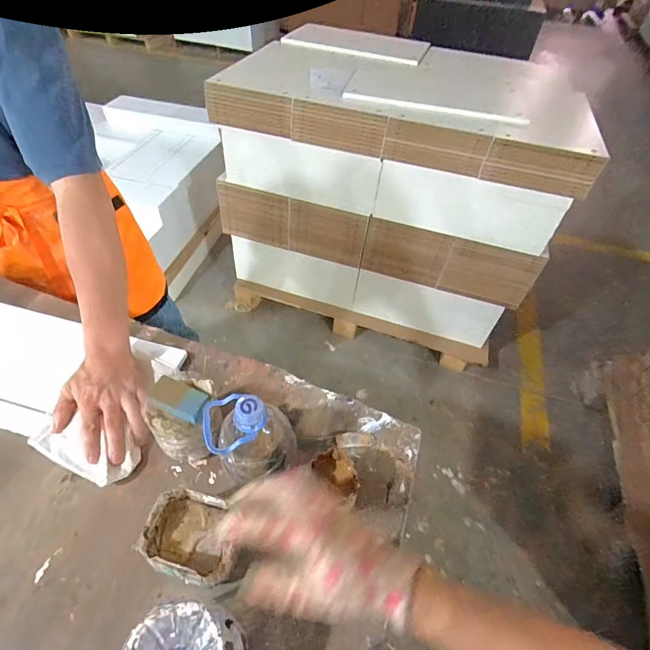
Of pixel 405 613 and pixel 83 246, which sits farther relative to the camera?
pixel 83 246

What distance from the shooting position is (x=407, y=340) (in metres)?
1.720

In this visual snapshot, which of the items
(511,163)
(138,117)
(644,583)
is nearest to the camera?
(511,163)

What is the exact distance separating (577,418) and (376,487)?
1.517m

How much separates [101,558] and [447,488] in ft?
4.007

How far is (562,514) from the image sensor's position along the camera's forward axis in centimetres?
145.9

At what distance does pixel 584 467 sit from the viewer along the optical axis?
4.962 ft

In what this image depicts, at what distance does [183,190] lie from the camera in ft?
6.258

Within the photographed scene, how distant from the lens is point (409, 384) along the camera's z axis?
5.310 feet

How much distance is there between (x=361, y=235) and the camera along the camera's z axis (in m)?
1.478

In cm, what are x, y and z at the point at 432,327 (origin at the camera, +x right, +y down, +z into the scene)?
(45.6, 1.2, 167.7)

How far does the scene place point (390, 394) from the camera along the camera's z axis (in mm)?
1630

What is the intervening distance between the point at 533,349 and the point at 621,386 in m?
0.435

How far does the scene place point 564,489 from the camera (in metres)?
1.499

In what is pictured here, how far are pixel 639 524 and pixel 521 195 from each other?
115.6cm

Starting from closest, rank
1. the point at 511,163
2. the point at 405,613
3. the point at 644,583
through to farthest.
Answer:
the point at 405,613 < the point at 511,163 < the point at 644,583

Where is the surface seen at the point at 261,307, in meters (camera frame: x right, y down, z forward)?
(-0.301, -0.084, 1.873)

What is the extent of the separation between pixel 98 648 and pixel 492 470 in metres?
1.421

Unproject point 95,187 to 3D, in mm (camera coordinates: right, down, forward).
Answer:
(-303, -181, 520)

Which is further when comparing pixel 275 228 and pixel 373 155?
pixel 275 228

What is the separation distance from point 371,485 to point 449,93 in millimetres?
1519

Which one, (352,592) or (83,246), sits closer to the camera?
(352,592)

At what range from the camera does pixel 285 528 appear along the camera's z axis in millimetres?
315
